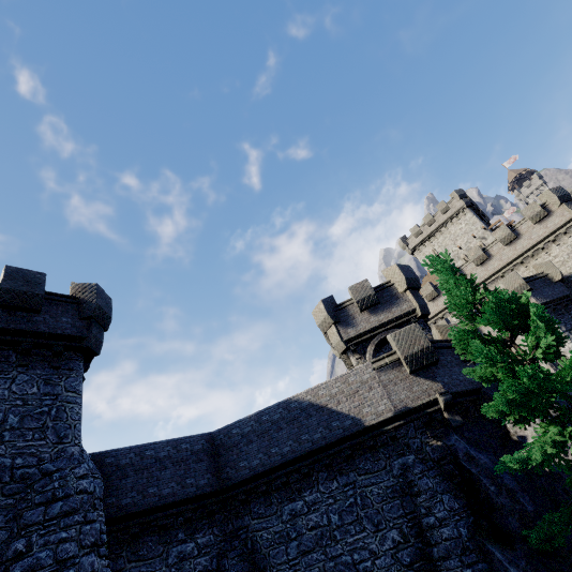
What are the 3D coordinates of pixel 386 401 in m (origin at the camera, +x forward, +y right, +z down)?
(14.36, 4.31, 4.96)

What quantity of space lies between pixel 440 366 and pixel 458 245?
39.2m

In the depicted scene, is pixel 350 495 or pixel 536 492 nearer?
pixel 536 492

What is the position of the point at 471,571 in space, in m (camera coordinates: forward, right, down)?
(10.17, 5.84, 8.96)

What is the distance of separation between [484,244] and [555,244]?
1658cm

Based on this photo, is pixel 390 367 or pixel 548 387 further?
pixel 390 367

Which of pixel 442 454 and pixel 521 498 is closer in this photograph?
pixel 521 498

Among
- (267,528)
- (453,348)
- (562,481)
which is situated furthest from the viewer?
(453,348)

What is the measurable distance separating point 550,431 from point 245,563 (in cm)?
1201

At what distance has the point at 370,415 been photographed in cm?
1428

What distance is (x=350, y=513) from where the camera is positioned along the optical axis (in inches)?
515

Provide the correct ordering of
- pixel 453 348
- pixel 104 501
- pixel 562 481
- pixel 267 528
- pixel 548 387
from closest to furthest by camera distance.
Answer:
pixel 548 387 → pixel 562 481 → pixel 104 501 → pixel 267 528 → pixel 453 348

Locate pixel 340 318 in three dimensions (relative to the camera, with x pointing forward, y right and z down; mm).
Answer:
(21756, 3497, 2147)

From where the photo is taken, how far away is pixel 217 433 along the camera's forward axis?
16067 millimetres

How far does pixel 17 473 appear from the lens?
410 inches

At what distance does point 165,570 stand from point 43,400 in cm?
783

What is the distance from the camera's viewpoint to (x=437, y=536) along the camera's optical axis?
11.3 m

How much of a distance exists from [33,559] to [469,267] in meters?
38.5

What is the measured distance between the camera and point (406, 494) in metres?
12.8

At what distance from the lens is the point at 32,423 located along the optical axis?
11520mm

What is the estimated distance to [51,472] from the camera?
10.8 metres

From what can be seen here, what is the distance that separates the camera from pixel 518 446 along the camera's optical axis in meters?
12.5

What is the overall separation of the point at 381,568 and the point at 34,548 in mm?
11232
